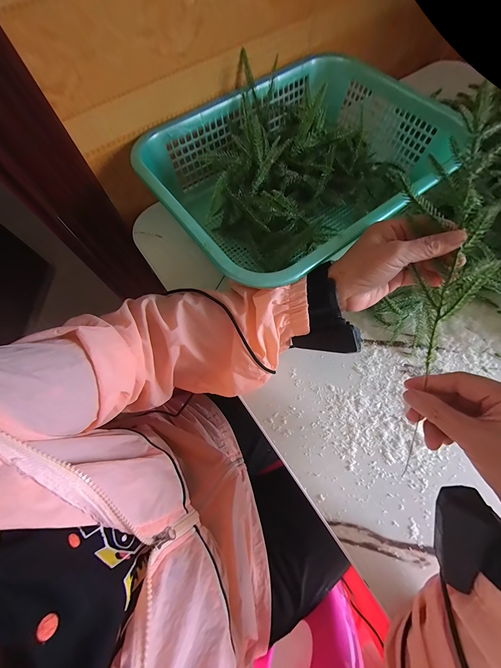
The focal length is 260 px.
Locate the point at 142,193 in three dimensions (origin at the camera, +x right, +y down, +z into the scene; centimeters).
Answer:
(-16.8, -21.9, 40.5)

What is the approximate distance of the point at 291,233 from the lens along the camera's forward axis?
13.44 inches

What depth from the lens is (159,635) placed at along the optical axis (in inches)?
7.01

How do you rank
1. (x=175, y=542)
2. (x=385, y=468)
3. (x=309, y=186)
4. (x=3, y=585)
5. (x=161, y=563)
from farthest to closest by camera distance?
(x=309, y=186) > (x=385, y=468) > (x=175, y=542) > (x=161, y=563) > (x=3, y=585)

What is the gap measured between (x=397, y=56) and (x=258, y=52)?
1.242ft

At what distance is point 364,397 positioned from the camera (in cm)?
31.1

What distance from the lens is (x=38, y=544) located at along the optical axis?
0.157 metres

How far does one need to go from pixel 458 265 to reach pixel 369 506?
0.822 ft

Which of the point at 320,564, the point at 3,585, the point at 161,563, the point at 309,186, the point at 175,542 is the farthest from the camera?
the point at 320,564

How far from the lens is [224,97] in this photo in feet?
1.249

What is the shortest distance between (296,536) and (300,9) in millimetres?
799

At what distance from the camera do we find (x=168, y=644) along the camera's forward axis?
0.176 m

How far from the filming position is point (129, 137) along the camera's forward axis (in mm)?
347

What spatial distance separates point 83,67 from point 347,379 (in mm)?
449

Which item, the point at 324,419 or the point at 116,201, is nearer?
the point at 324,419

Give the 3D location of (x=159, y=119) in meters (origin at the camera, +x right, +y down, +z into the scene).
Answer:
(-0.125, -0.294, 0.356)

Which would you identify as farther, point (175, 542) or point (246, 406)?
point (246, 406)

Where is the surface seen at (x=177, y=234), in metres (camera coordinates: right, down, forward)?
(-0.116, -0.158, 0.413)

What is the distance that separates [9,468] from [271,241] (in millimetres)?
327

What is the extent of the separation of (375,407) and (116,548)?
0.284 meters

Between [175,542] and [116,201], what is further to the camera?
[116,201]

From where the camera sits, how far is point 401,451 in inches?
11.32

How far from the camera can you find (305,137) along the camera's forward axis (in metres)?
0.347
